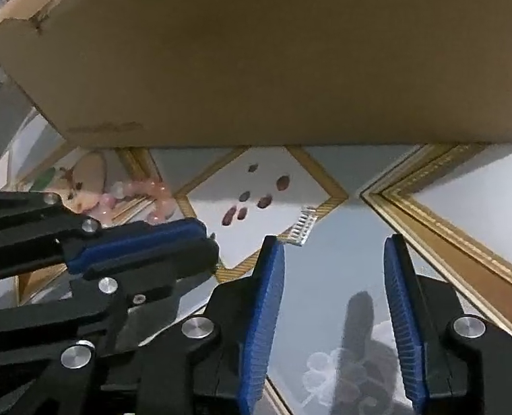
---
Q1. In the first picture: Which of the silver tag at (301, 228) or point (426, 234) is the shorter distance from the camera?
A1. point (426, 234)

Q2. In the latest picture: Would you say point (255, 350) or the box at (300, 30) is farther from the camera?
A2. box at (300, 30)

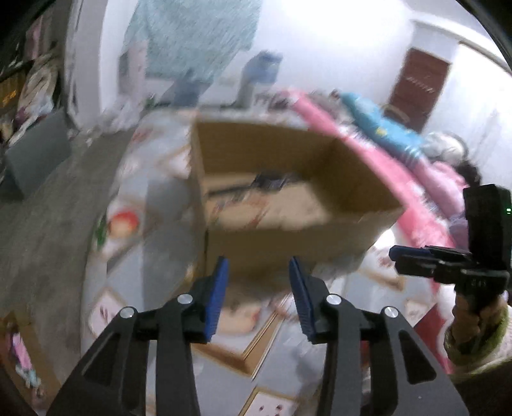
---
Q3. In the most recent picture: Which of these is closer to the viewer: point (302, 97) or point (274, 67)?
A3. point (302, 97)

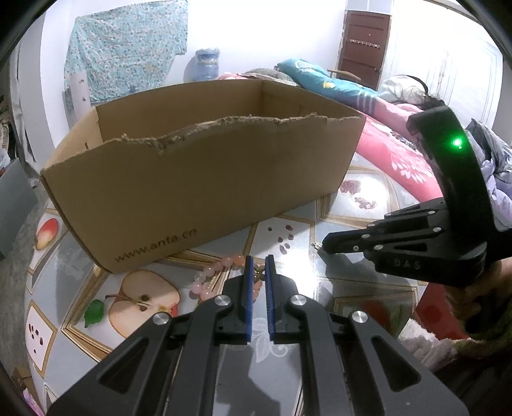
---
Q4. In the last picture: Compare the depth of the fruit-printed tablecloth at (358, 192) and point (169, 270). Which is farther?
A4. fruit-printed tablecloth at (358, 192)

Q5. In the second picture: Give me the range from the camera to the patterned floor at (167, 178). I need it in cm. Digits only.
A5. 32.3

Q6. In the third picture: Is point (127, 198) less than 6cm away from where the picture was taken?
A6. nope

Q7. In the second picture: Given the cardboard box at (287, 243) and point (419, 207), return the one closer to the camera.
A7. cardboard box at (287, 243)

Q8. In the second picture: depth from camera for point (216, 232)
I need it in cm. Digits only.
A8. 14.6

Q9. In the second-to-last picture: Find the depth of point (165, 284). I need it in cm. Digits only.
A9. 20.7

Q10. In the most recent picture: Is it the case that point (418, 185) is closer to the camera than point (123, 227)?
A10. nope

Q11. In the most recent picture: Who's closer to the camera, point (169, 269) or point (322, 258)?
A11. point (169, 269)

